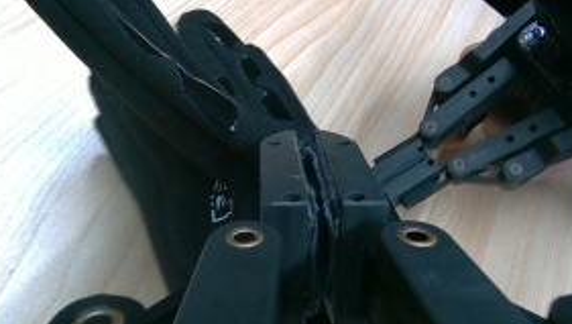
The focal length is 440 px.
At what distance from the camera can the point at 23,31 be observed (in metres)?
0.198

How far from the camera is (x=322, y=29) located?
0.288m

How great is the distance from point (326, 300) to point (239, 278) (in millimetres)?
33

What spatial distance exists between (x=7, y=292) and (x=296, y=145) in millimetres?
113

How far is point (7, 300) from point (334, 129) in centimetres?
17.2

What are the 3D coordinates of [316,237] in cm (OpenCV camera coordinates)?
(0.6, 1.5, 9.0)

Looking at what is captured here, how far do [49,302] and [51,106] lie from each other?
0.271ft

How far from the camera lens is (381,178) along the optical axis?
0.199 meters

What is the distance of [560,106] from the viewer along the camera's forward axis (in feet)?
0.610

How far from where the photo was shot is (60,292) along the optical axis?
0.496 feet

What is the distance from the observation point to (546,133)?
18.5 centimetres

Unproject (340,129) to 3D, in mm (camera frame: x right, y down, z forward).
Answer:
(31, -18, 250)

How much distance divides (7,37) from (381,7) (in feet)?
0.808

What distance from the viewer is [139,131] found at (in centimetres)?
16.8

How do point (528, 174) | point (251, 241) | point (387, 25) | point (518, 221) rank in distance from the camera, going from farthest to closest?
point (387, 25) > point (518, 221) > point (528, 174) > point (251, 241)

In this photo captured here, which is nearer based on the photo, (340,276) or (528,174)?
(340,276)

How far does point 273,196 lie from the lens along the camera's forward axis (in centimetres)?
8.6

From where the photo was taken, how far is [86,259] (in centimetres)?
16.0

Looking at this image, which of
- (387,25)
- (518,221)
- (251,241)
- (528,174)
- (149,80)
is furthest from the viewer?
(387,25)

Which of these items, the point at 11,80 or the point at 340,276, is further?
the point at 11,80

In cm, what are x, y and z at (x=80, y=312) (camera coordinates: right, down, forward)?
(-2.9, 2.1, 6.1)

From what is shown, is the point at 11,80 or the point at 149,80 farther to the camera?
the point at 11,80

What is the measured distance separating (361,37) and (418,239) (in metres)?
0.245
